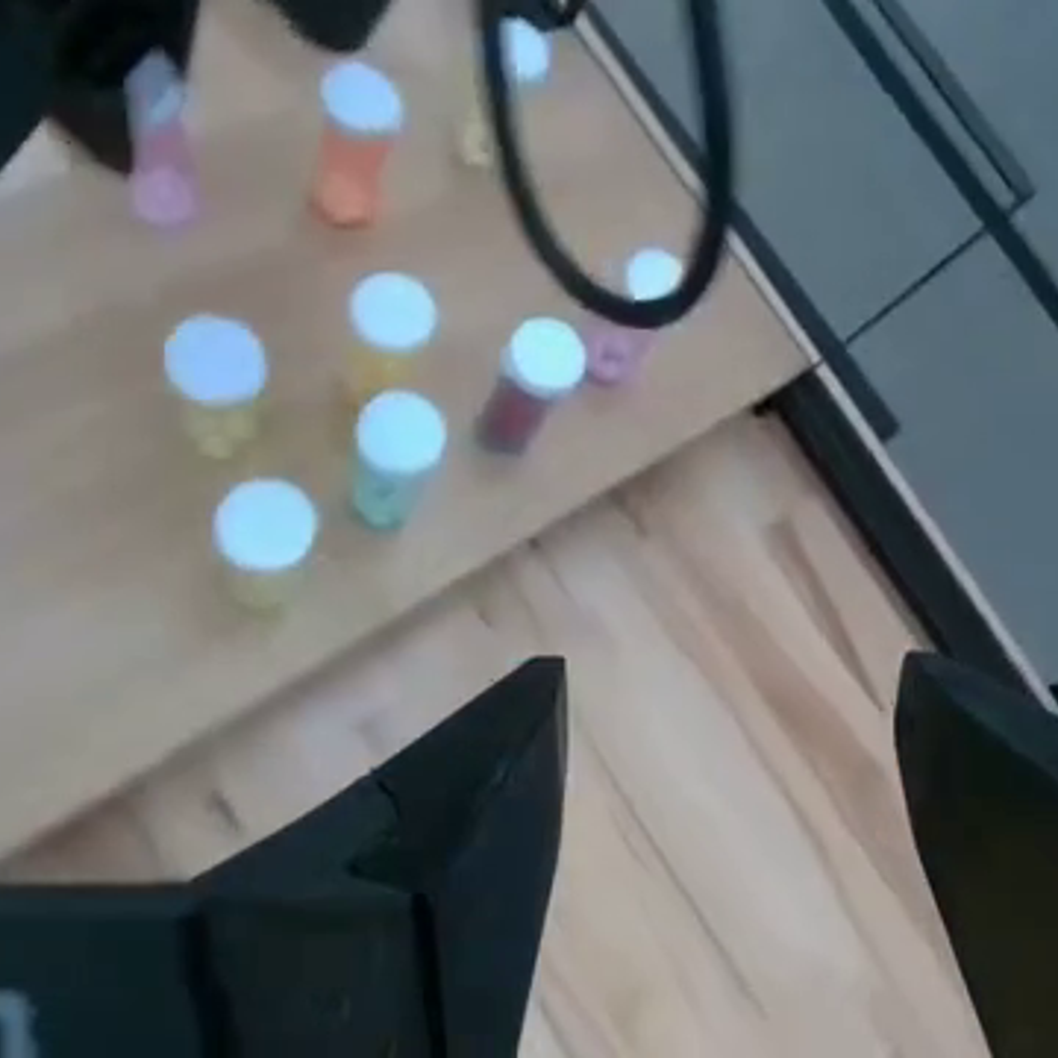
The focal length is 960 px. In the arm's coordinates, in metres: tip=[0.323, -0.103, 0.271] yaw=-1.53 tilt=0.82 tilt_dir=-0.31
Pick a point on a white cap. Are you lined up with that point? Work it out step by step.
White cap: at (265, 512)
Where the gripper would land if lowered vertically: (436, 846)
Offset right in the image ≈ -0.065 m
Offset up in the image ≈ 0.082 m
Image right, in the arm's axes = (cos(yaw), sin(yaw)) = (cos(-1.53), sin(-1.53)) = (0.041, -0.999)
Image up, in the arm's axes = (-sin(yaw), cos(yaw)) = (0.999, 0.041)
Move = offset right · image right + offset up · image up = -0.065 · (0.041, -0.999) + 0.082 · (0.999, 0.041) = (0.079, 0.068) m
New position = tip + move = (0.323, -0.103) + (0.079, 0.068) = (0.402, -0.035) m
Length of the move = √(0.079² + 0.068²) = 0.104 m
Lined up (within 0.02 m)? 0.104 ≥ 0.02, so no
